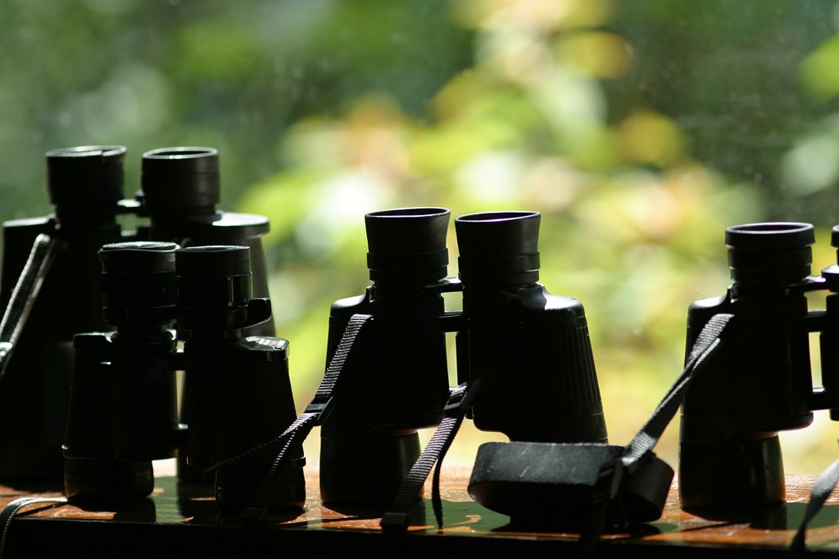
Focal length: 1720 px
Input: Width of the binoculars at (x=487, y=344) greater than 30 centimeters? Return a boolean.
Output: false
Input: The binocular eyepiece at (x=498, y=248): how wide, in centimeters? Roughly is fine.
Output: 4 centimeters
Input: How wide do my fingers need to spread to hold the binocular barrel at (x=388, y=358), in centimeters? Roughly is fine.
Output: 6 centimeters
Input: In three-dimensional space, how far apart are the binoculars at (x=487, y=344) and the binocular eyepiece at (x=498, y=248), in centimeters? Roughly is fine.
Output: 5 centimeters
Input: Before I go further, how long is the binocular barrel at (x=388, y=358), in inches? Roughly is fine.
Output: 6 inches
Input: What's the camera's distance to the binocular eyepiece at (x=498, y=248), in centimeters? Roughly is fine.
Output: 80 centimeters
